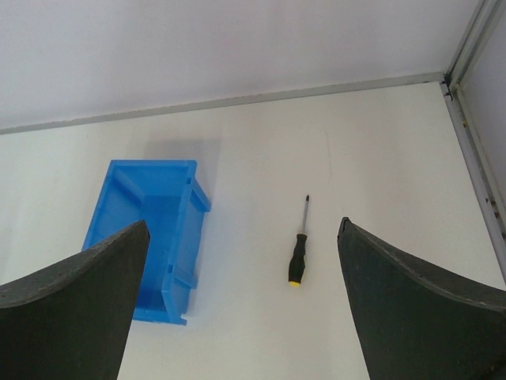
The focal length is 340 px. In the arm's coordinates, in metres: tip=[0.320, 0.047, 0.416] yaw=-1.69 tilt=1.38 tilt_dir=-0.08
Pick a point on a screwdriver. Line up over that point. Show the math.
Screwdriver: pixel (297, 263)
Spot straight below the gripper: (299, 327)
Gap right in the image ≈ 0.005 m
Gap up in the image ≈ 0.090 m
Image right, in the arm's axes = (cos(yaw), sin(yaw)) = (cos(-1.69), sin(-1.69)) = (-0.119, -0.993)
Image up, in the arm's axes = (-sin(yaw), cos(yaw)) = (0.993, -0.119)
Move = gap right × image right + gap up × image up = 0.005 × (-0.119, -0.993) + 0.090 × (0.993, -0.119) = (0.089, -0.016) m
Target = tip + move = (0.320, 0.047) + (0.089, -0.016) = (0.409, 0.031) m
Length of the move = √(0.089² + (-0.016)²) = 0.090 m
Lined up before moving (within 0.02 m)? 0.090 ≥ 0.02, so no
